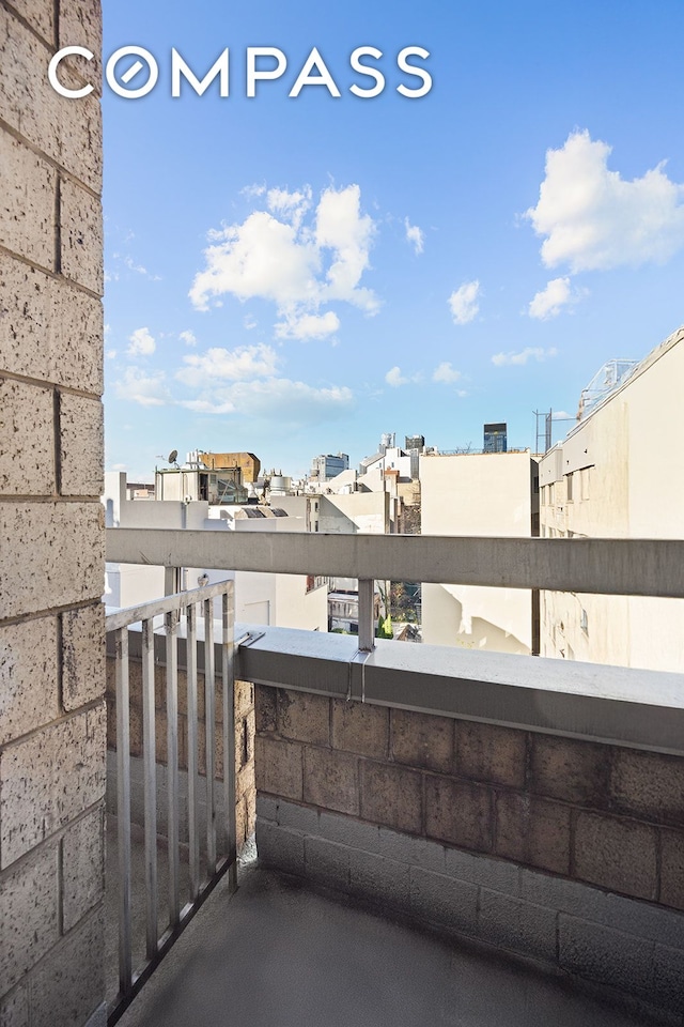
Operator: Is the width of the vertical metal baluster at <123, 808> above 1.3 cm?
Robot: yes
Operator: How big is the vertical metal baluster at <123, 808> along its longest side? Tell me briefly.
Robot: Physically, the vertical metal baluster at <123, 808> is about 79.0 cm in length.
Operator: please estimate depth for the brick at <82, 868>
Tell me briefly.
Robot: The distance from the camera to the brick at <82, 868> is 102.0 cm.
